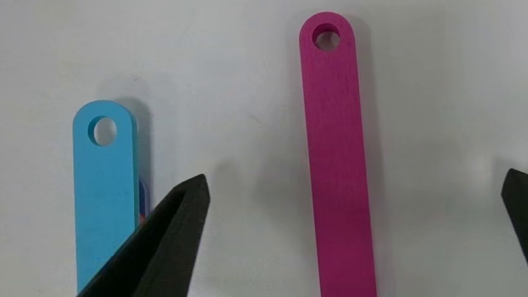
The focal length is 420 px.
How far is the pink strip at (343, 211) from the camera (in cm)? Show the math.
Real size ~ 1.8 cm
Edge pixels: (313, 214), (369, 209)
Size in the image = sqrt((369 - 313)**2 + (214 - 209)**2) = 56 px
Depth = focal length * real size / size in the image = 420 * 1.8 / 56 = 13.5 cm
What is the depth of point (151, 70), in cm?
14.5
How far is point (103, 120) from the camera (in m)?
0.138
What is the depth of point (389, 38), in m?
0.141
